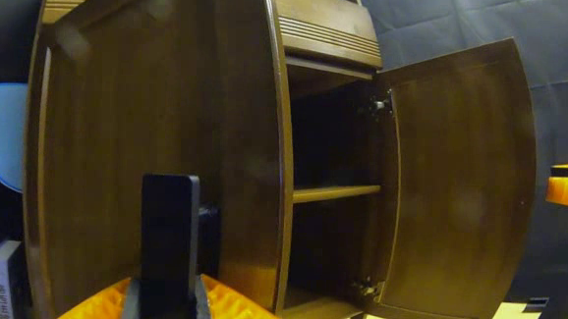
1. Give the range difference of the spot at pixel <329, 89> relative to the spot at pixel <378, 105>.
11.6 centimetres
2. Can you estimate how far the spot at pixel <338, 86> is from the spot at pixel <329, 89>?
2.6 centimetres
3. What distance separates the spot at pixel <338, 86> from the camera?
68.0 centimetres
